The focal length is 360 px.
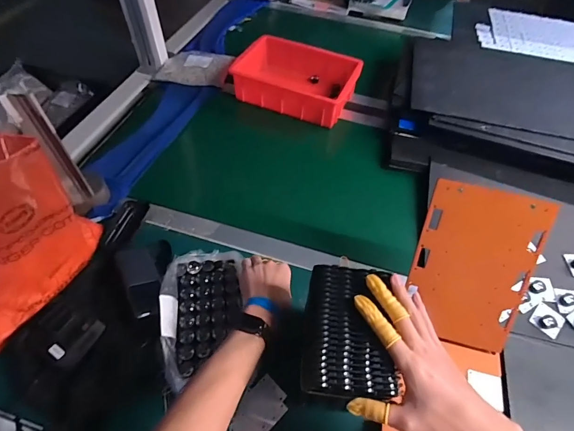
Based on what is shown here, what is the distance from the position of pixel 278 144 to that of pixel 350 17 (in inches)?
21.66

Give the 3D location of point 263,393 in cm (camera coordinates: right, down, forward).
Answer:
(-3.4, 25.7, 51.7)

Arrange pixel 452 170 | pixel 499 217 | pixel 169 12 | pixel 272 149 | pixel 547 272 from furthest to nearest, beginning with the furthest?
pixel 169 12 > pixel 272 149 > pixel 452 170 > pixel 547 272 > pixel 499 217

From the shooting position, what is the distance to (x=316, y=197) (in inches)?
41.75

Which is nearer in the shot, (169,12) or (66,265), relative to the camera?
(66,265)

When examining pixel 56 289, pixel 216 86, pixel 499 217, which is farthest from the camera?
pixel 216 86

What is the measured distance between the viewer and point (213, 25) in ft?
3.736

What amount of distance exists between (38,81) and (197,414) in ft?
3.998

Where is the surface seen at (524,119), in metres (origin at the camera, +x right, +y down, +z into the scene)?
(0.531, -0.214, 0.777)

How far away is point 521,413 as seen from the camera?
0.498 meters

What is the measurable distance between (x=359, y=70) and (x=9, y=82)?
1.010 meters

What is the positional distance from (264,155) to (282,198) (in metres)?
0.145

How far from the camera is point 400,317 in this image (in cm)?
38.2

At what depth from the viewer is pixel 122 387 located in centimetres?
52.4

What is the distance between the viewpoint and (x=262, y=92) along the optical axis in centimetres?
87.1

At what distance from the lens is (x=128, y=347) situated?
54.7 cm

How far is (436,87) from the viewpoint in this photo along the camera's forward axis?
2.686 ft

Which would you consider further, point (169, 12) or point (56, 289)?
point (169, 12)

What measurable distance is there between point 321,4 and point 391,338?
1.194 m

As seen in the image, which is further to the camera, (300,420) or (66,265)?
(66,265)

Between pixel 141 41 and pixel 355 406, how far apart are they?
38.44 inches

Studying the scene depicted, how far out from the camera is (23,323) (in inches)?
21.42

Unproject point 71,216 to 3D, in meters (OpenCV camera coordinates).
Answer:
(-0.323, 0.002, 0.546)
